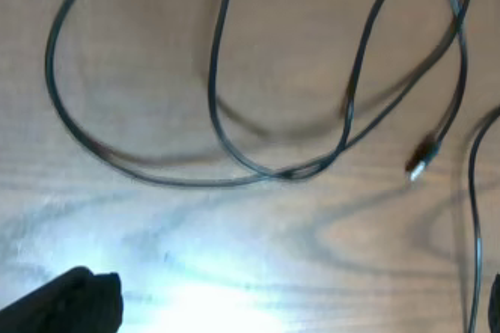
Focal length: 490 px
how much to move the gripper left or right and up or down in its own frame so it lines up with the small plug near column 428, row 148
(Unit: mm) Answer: You'd move 95 millimetres right and 117 millimetres down.
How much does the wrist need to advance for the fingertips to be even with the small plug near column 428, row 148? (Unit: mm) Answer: 271 millimetres more.
